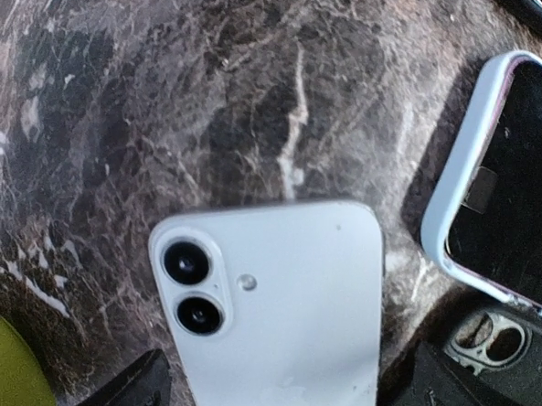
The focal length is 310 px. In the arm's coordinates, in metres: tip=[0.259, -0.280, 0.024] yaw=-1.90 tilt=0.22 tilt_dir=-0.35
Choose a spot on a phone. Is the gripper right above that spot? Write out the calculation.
Phone: at (271, 289)
Going straight down, the gripper lands at: (292, 362)
Offset right in the picture ≈ -0.006 m
Offset up in the picture ≈ 0.029 m
Picture right, in the arm's axes = (cos(yaw), sin(yaw)) = (cos(-1.90), sin(-1.90)) = (-0.323, -0.946)
Picture up, in the arm's axes = (-sin(yaw), cos(yaw)) = (0.946, -0.323)
Move = offset right × picture right + offset up × picture up = -0.006 × (-0.323, -0.946) + 0.029 × (0.946, -0.323) = (0.029, -0.004) m
Target = tip + move = (0.259, -0.280) + (0.029, -0.004) = (0.288, -0.284) m
Length of the move = √(0.029² + (-0.004)²) = 0.029 m
Lined up (within 0.02 m)? 0.029 ≥ 0.02, so no
